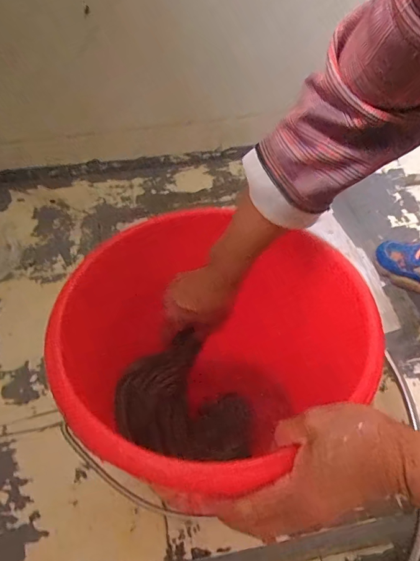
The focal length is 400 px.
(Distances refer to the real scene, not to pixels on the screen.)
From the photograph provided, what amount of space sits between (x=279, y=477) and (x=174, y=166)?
78.8 cm

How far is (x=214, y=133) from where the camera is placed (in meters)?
0.93

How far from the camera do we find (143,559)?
46.9 centimetres

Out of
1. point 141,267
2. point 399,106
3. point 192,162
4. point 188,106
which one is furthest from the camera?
point 192,162

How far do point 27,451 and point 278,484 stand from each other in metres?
0.42

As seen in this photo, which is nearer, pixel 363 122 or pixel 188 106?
pixel 363 122

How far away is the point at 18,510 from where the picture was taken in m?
0.50

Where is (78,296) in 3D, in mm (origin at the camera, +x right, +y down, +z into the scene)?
(-139, 17, 421)

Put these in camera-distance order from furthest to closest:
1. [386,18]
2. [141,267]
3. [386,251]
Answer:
[386,251] → [141,267] → [386,18]

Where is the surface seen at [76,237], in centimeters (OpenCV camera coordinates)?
(-27.5, -8.9, 82.1)

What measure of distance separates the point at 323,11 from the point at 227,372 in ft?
2.46

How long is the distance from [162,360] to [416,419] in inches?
15.01

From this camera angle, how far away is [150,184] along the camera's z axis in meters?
0.92

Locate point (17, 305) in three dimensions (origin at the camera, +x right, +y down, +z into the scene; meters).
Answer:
(-0.340, 0.043, 0.706)

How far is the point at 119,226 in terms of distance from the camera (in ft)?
2.80

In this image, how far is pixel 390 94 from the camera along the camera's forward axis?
27.1 cm

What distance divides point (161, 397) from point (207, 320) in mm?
130

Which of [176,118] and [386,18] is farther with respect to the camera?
[176,118]

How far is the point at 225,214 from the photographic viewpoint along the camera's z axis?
480 mm

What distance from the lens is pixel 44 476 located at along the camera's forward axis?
20.83 inches

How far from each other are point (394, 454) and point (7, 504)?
1.575 ft

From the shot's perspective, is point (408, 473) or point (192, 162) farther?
point (192, 162)

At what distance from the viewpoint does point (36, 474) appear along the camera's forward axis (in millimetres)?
529
